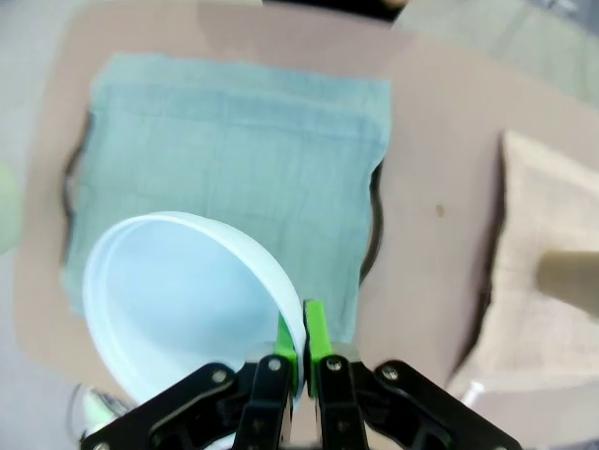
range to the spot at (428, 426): 0.08 metres
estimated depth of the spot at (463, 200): 0.44 metres
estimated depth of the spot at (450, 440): 0.08 metres
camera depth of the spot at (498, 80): 0.44 metres
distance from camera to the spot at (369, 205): 0.42 metres
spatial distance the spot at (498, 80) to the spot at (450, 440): 0.51 metres
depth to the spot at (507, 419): 0.44 metres
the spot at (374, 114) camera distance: 0.42 metres
